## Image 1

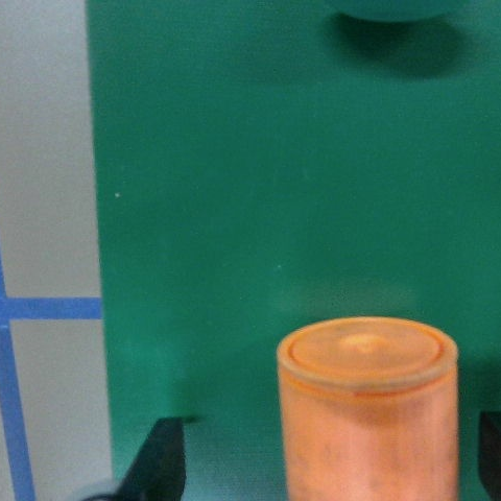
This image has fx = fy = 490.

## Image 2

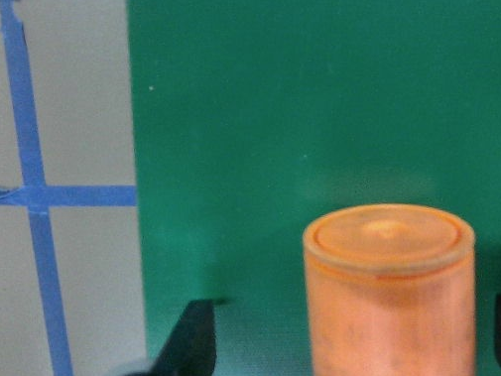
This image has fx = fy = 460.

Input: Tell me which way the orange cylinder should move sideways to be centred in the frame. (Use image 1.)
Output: left
